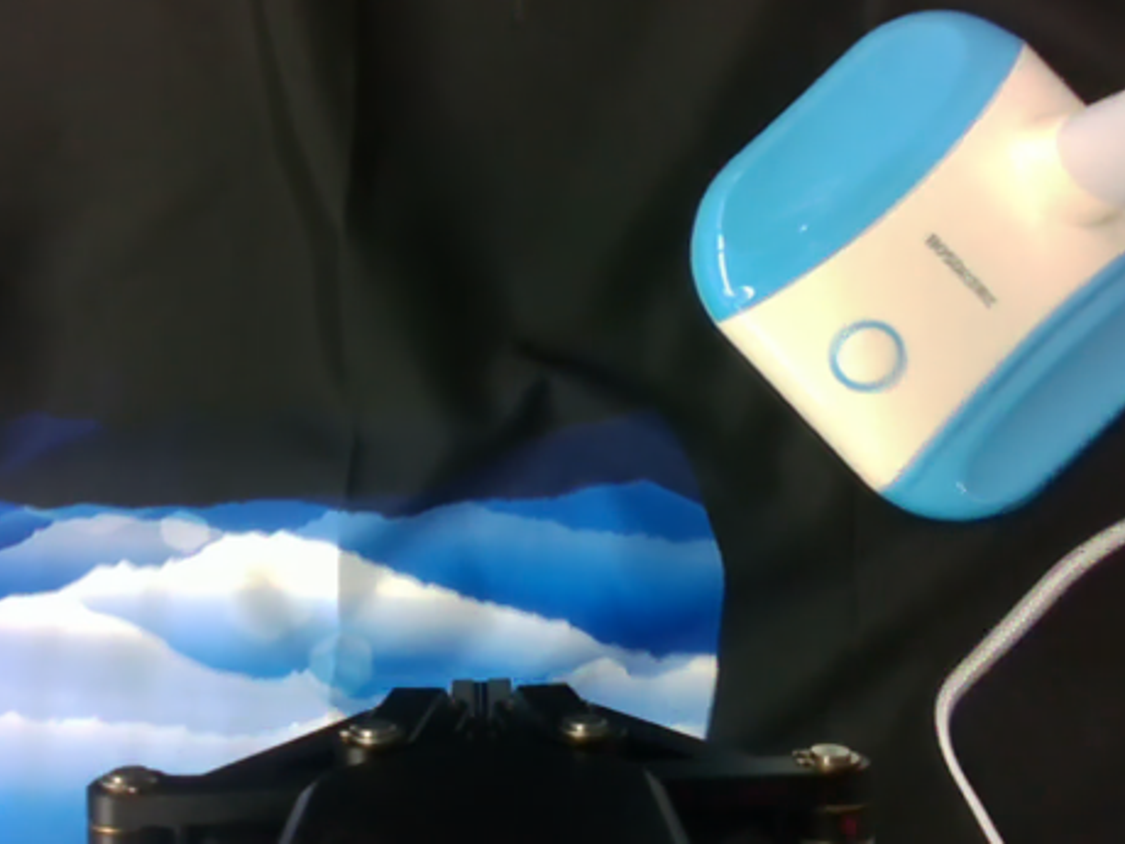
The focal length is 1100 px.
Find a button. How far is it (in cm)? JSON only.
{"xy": [866, 351], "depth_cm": 40.9}
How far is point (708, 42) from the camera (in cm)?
43.2
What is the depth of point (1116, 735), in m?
0.448
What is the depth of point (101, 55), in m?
0.424
